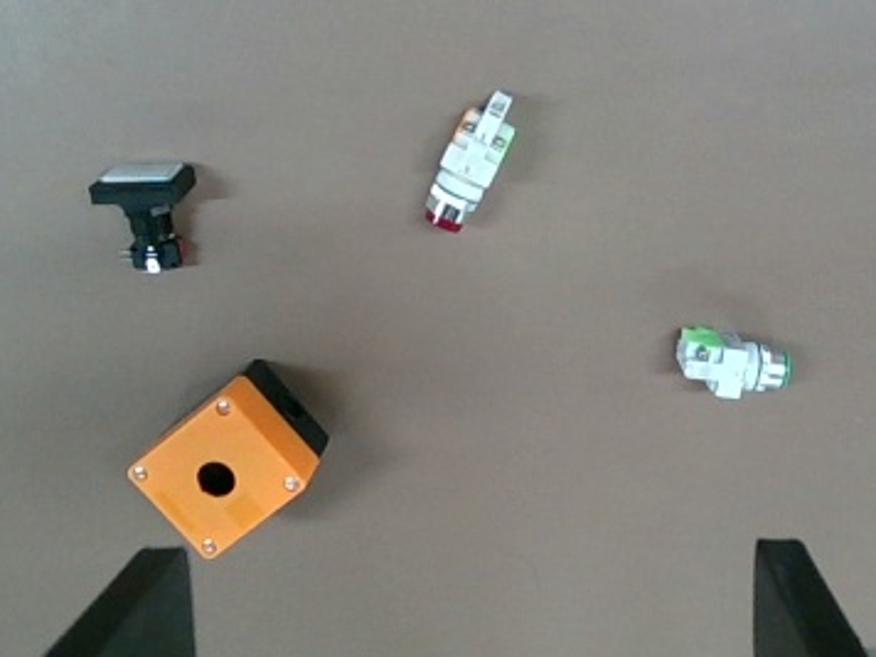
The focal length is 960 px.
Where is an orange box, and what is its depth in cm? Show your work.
Location: (244, 453)
Opposite edges: (193, 414), (274, 510)
Size in the image = sqrt((274 - 193)^2 + (510 - 414)^2) = 126 px
Real size: about 7.1 cm
Depth = focal length * real size / size in the image = 960 * 7.1 / 126 = 54.1 cm
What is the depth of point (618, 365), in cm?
58.7
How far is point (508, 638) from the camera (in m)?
0.625
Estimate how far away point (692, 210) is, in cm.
56.8
